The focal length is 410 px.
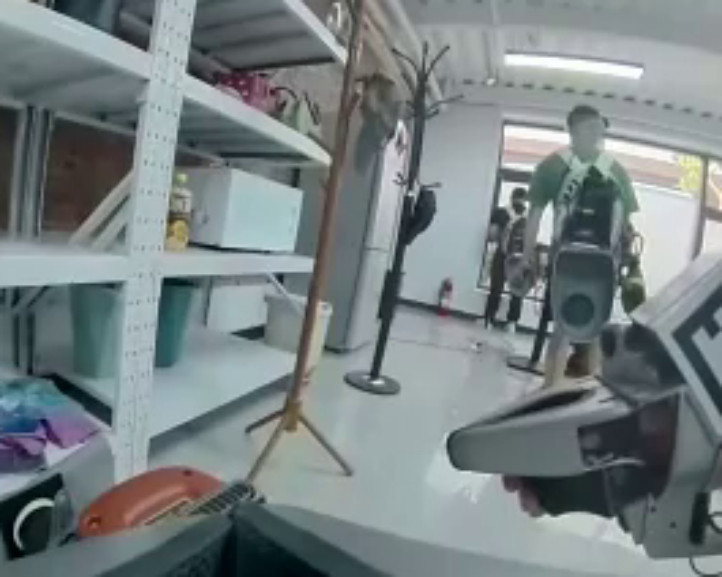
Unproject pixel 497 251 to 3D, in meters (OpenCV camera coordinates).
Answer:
(1.639, -0.443, 5.116)

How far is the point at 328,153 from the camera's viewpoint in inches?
62.02

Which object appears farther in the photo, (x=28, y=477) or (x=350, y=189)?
(x=350, y=189)

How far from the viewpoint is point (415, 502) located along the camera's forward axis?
116.8cm

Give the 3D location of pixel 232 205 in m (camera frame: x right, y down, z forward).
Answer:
(-0.375, -0.258, 1.191)

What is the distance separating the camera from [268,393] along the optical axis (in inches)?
69.01

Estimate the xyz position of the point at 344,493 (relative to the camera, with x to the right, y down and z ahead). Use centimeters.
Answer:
(-2.4, 58.6, 111.3)

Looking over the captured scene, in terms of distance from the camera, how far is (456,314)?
5.34m

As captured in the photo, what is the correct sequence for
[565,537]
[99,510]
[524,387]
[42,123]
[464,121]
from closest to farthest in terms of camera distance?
[99,510] < [42,123] < [565,537] < [524,387] < [464,121]

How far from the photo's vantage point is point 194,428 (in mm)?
1269

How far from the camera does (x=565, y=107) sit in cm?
494.5

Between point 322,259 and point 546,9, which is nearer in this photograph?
point 322,259

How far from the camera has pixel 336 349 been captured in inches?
101.76

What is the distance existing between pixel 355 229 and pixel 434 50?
118.46 inches

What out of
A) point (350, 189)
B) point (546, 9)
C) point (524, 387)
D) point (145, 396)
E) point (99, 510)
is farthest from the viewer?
point (546, 9)

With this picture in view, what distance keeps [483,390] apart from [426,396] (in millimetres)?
522

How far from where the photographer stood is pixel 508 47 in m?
4.07

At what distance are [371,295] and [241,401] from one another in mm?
1368

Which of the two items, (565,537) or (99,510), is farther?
(565,537)

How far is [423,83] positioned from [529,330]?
4005 mm

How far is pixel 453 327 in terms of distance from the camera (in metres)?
4.55

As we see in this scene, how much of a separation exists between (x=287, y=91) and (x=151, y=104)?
97.2 cm

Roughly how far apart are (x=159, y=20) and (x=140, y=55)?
10.6 centimetres
